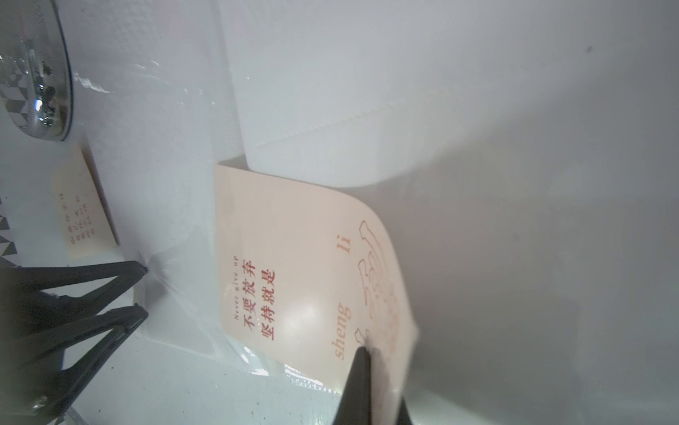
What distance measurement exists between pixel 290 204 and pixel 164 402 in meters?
0.264

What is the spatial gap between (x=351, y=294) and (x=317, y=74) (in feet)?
0.298

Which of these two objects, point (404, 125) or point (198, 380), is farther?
point (198, 380)

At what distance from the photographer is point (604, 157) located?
6.7 cm

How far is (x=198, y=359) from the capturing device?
18.8cm

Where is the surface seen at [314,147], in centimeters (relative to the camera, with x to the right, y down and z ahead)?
(-1.5, -3.0, 10.7)

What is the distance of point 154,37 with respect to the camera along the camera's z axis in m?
0.147

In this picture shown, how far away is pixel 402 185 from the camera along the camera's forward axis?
0.093 meters

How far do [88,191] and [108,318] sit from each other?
0.492ft

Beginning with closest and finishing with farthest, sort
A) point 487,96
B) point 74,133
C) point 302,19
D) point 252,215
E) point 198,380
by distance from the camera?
point 487,96 < point 302,19 < point 252,215 < point 198,380 < point 74,133

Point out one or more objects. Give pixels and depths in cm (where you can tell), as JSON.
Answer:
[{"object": "cream-peach rectangular paper card", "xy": [301, 279], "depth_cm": 12.0}, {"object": "clear plastic sleeve film", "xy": [173, 235]}]

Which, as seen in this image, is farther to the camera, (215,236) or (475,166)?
(215,236)

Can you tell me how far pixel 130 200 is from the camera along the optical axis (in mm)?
196

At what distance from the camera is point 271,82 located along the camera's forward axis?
0.368ft

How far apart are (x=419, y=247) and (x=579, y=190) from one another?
0.050m

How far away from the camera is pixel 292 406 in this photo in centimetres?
14.5

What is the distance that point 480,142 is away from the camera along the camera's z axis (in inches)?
3.14

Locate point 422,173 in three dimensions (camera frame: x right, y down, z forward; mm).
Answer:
(28, -16, 89)
